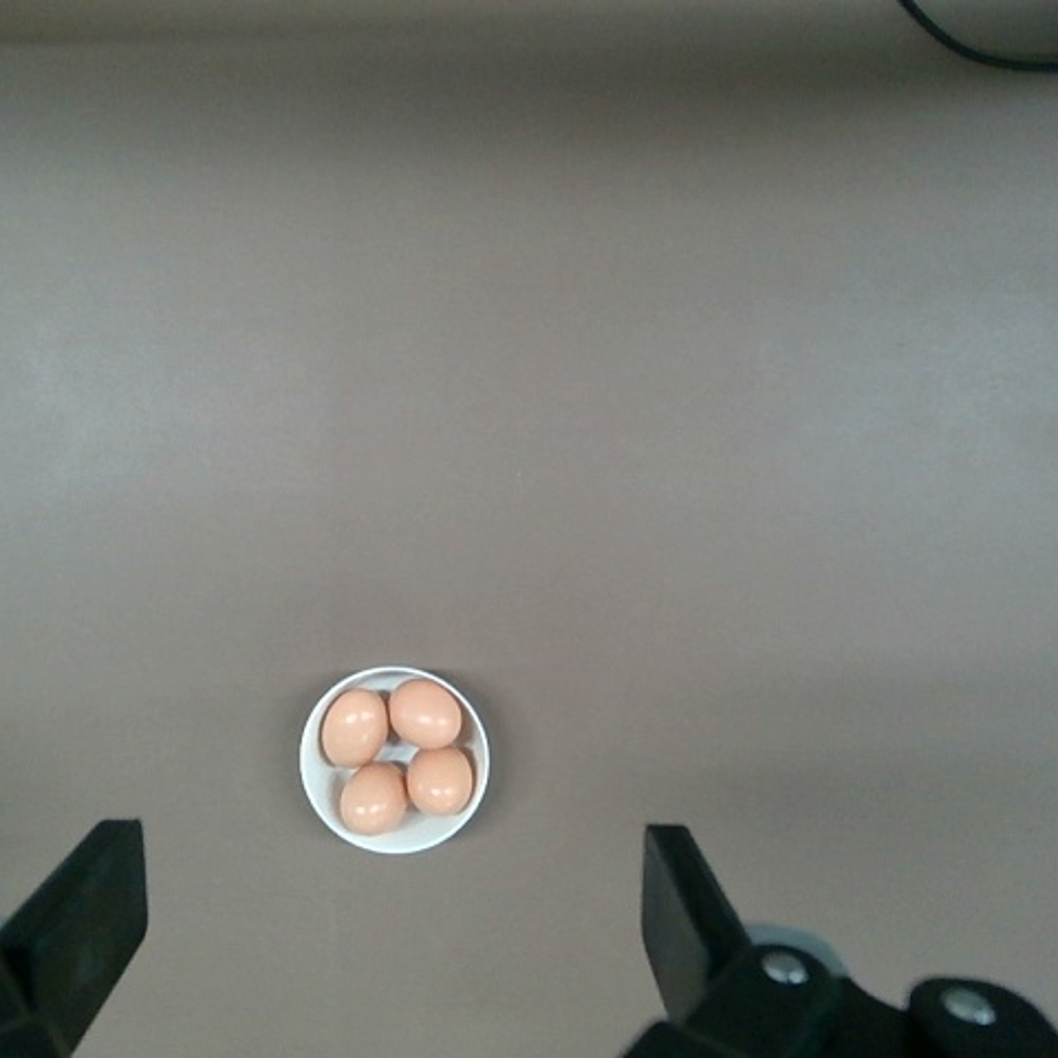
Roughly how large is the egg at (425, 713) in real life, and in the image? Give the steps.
Physical span: about 4.1 cm
Opposite edges: (425, 679), (425, 748)
Span in pixels = 748 - 679 = 69 px
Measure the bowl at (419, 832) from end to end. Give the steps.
Physical span: about 11.7 cm
Opposite edges: (394, 666), (394, 854)
Span in pixels = 854 - 666 = 188 px
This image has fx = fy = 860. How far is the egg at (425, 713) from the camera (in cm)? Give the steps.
Distance from the camera = focal length * physical span / span in pixels = 860 * 4.1 / 69 = 51.1 cm
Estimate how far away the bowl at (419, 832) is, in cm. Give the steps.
Distance from the camera = focal length * physical span / span in pixels = 860 * 11.7 / 188 = 53.5 cm
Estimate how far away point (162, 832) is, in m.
0.586
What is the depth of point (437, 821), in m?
0.538
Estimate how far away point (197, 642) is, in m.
0.580
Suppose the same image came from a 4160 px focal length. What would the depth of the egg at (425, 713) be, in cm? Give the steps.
Distance from the camera = focal length * physical span / span in pixels = 4160 * 4.1 / 69 = 247.2 cm
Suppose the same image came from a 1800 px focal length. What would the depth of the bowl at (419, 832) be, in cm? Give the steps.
Distance from the camera = focal length * physical span / span in pixels = 1800 * 11.7 / 188 = 112.0 cm
